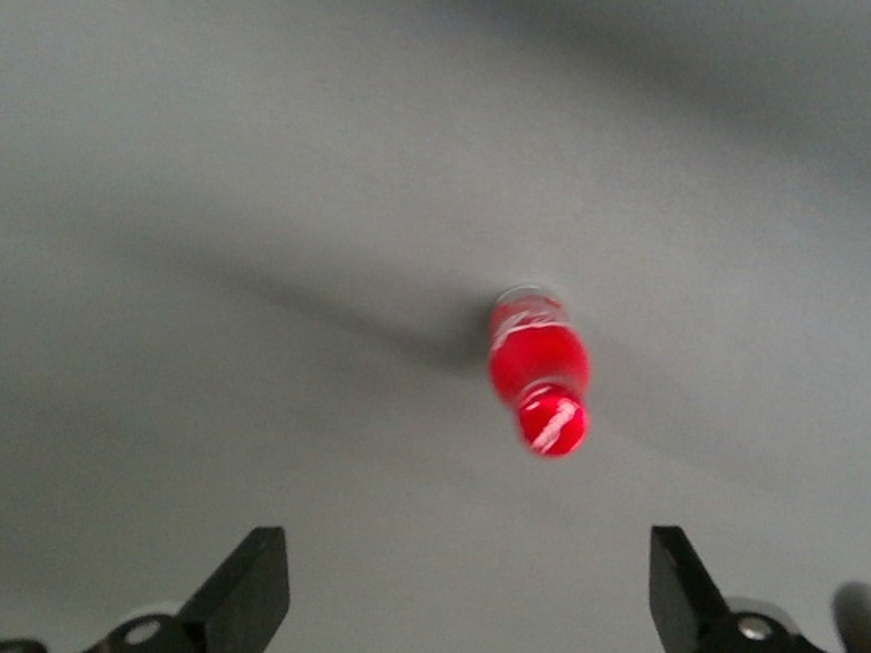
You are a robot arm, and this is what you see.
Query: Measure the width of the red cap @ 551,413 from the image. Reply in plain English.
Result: Around 2.5 cm, I'd say.
